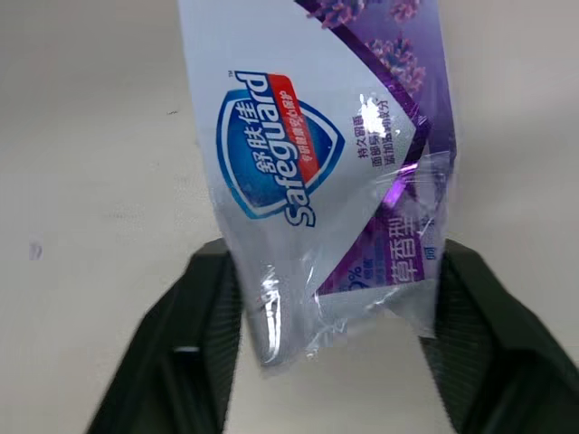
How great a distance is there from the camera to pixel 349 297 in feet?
0.258

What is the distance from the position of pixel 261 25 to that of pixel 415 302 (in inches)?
2.91

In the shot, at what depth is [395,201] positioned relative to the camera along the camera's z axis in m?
0.079

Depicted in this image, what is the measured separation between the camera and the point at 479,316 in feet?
0.211

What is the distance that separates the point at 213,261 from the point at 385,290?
0.039 metres

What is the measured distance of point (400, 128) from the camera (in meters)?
0.082

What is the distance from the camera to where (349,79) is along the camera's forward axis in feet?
0.273

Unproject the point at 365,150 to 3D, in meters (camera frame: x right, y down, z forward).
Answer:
(0.017, -0.016, 0.082)

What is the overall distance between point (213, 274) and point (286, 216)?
21mm

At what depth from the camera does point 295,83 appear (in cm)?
8.3

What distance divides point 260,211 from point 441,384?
5.6cm

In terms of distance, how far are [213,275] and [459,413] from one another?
2.24 inches

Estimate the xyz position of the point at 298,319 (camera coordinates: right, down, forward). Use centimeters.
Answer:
(0.2, 2.3, 8.0)

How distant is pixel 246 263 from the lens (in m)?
0.081

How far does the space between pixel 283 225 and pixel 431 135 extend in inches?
1.59

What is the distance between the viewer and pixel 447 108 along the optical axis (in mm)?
84

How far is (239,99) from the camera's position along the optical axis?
8.3 cm

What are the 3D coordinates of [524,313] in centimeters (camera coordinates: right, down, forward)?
(4.3, 1.8, 6.5)
